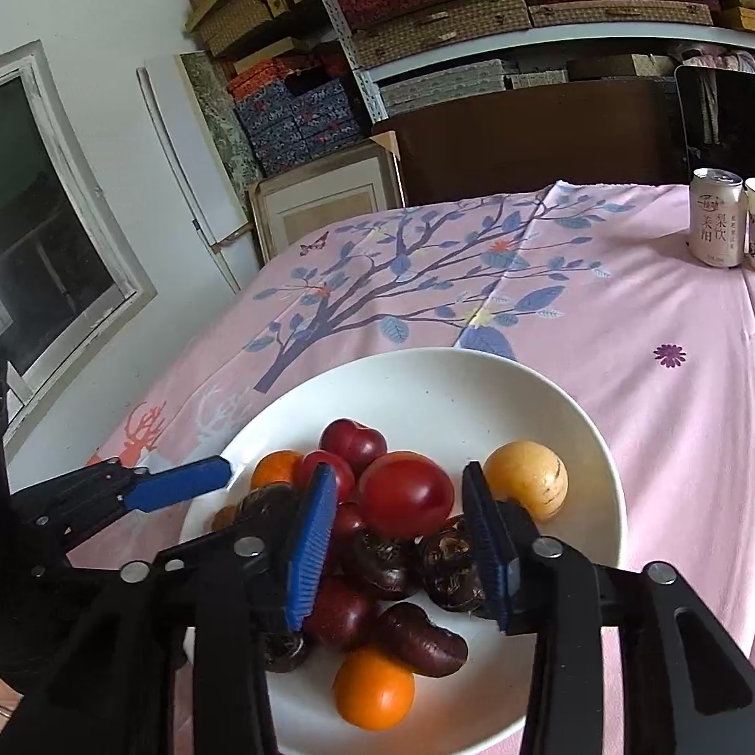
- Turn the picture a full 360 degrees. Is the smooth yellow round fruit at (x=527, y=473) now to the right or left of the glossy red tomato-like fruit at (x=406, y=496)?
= right
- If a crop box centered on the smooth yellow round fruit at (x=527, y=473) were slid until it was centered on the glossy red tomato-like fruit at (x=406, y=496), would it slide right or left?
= left
